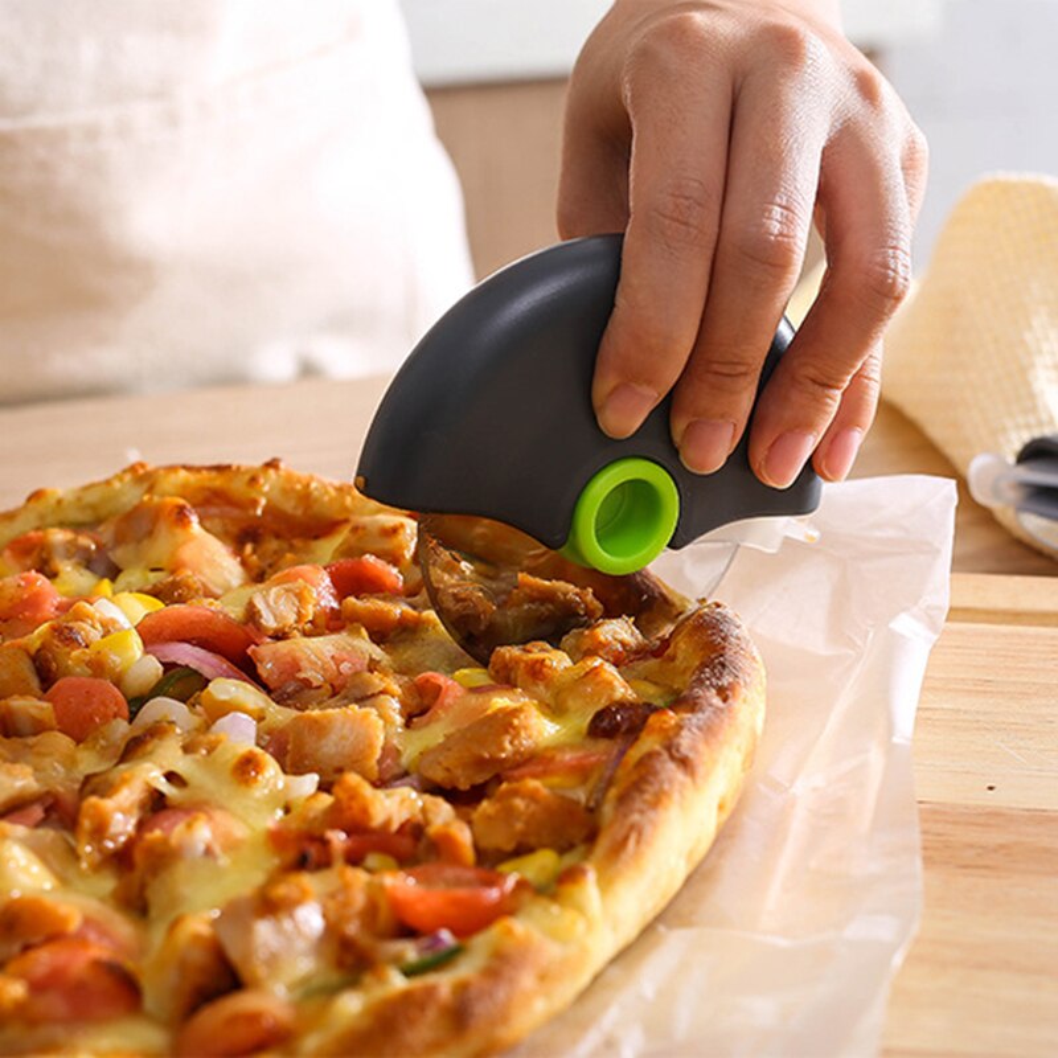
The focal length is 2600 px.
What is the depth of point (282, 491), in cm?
62.0
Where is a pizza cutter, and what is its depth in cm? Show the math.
Pixel: (546, 430)
Edge pixels: (407, 363), (780, 525)
Apparent span = sqrt((780 - 407)^2 + (525 - 363)^2) = 407 px
Real span: about 8.0 cm
Distance = focal length * real span / apparent span = 2600 * 8.0 / 407 = 51.1 cm
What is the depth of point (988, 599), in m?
0.62
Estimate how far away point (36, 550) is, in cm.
59.8
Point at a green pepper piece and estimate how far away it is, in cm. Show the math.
Pixel: (171, 688)
Edge pixels: (128, 706), (201, 675)
Apparent span = sqrt((201 - 128)^2 + (706 - 675)^2) = 79 px
Real span: about 1.6 cm
Distance = focal length * real span / apparent span = 2600 * 1.6 / 79 = 52.7 cm
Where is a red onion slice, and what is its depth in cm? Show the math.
Pixel: (197, 660)
Edge pixels: (144, 647), (253, 681)
Apparent span = sqrt((253 - 144)^2 + (681 - 647)^2) = 114 px
Real span: about 2.3 cm
Distance = focal length * real span / apparent span = 2600 * 2.3 / 114 = 52.5 cm
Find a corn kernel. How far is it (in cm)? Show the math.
Pixel: (233, 700)
Edge pixels: (199, 696), (273, 702)
Apparent span = sqrt((273 - 199)^2 + (702 - 696)^2) = 74 px
Real span: about 1.5 cm
Distance = focal length * real span / apparent span = 2600 * 1.5 / 74 = 52.7 cm
